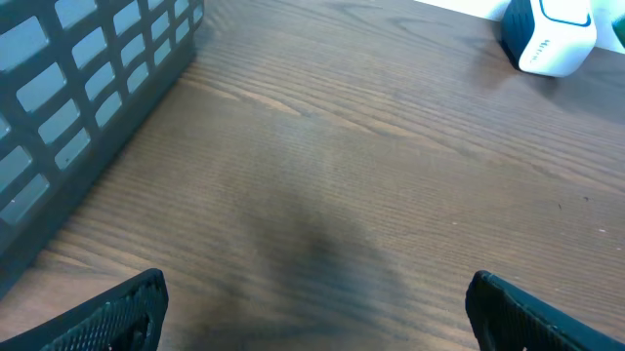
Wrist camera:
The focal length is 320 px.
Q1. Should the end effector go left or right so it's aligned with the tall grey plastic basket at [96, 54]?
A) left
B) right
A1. A) left

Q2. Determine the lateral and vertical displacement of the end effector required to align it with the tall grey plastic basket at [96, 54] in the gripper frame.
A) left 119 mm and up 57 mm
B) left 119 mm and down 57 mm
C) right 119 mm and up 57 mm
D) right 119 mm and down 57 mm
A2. A) left 119 mm and up 57 mm

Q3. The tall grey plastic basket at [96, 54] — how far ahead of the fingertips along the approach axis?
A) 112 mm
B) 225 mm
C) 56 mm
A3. A) 112 mm

